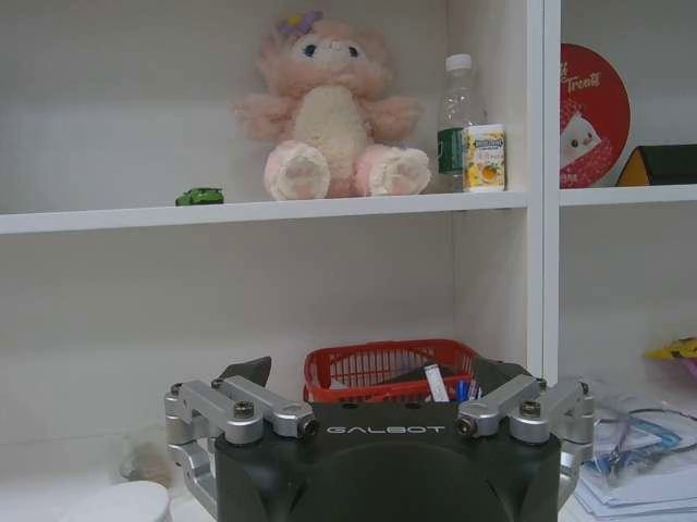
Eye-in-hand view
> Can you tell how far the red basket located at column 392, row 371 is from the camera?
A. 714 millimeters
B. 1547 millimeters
A. 714 millimeters
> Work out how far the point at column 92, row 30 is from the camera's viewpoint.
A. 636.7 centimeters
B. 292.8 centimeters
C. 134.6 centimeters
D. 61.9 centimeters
D. 61.9 centimeters
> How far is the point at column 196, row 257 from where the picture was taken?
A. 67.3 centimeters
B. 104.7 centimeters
A. 67.3 centimeters
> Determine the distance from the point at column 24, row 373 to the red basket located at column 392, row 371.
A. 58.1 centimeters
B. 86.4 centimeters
A. 58.1 centimeters
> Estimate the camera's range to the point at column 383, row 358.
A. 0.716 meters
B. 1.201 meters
A. 0.716 meters
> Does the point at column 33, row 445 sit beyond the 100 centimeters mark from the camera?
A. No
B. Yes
A. No
